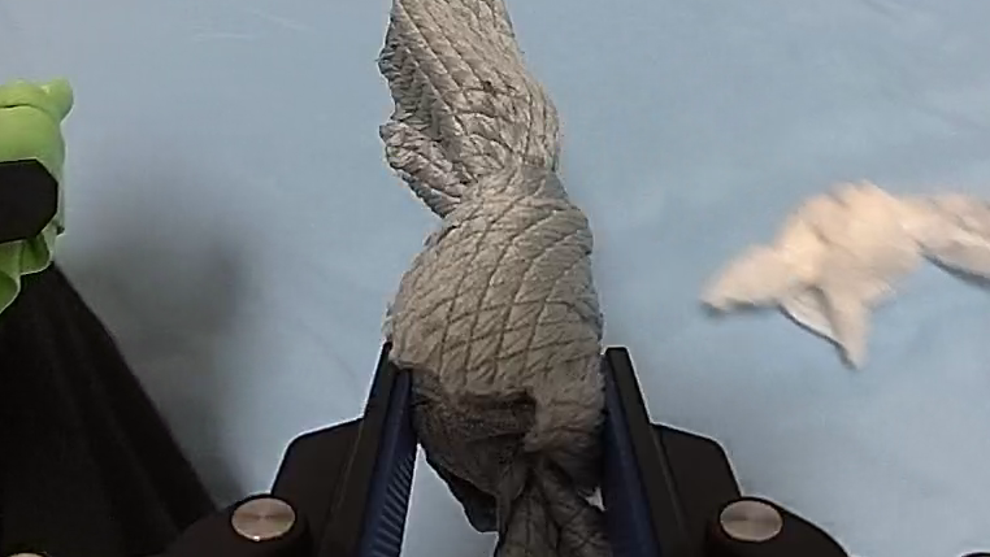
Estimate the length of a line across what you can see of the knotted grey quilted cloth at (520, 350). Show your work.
True size ≈ 3.0 cm
Endpoints: (398, 365), (602, 341)
Size in pixels = √((602 - 398)² + (365 - 341)²) = 205 px
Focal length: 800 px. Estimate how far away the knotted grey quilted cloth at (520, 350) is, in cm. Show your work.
Depth = focal length × true size / size in pixels = 800 × 3.0 / 205 = 11.7 cm
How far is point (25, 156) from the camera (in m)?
0.165
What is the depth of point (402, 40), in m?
0.148
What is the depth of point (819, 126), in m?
0.300
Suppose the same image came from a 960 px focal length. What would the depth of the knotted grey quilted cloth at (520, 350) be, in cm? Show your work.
Depth = focal length × true size / size in pixels = 960 × 3.0 / 205 = 14.0 cm
